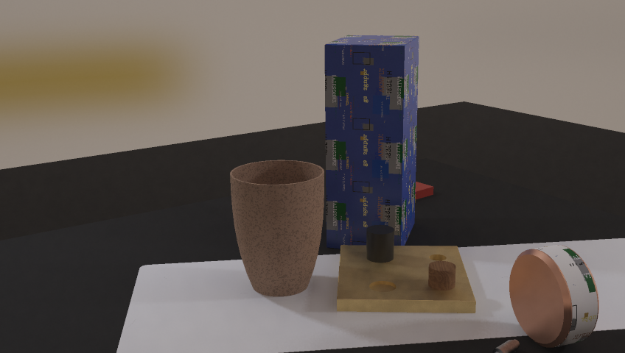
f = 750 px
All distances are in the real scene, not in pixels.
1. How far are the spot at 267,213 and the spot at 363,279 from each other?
127 mm
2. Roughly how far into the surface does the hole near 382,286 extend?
4 mm
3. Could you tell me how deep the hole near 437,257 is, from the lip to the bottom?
6 mm
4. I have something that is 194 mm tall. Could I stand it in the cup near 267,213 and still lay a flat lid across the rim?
no
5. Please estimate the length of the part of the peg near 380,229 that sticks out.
33 mm
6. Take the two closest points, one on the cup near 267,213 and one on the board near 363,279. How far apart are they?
26 mm
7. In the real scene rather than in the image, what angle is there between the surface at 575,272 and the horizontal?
40 degrees
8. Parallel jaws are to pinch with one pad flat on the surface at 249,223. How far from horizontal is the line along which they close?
4 degrees
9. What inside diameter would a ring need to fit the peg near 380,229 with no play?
30 mm
